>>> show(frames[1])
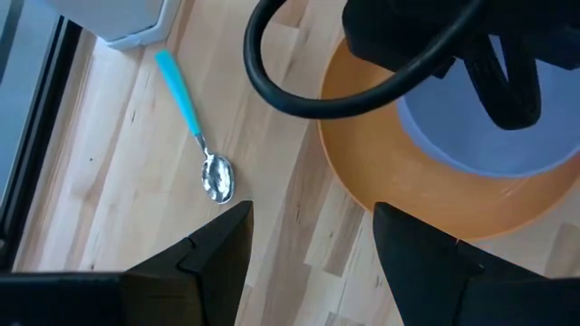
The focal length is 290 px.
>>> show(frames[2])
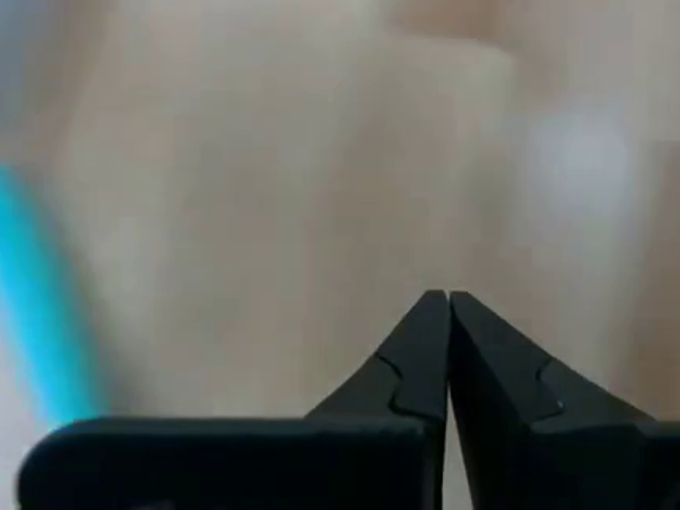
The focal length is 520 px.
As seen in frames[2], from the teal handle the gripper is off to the right.
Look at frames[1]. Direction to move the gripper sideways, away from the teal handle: right.
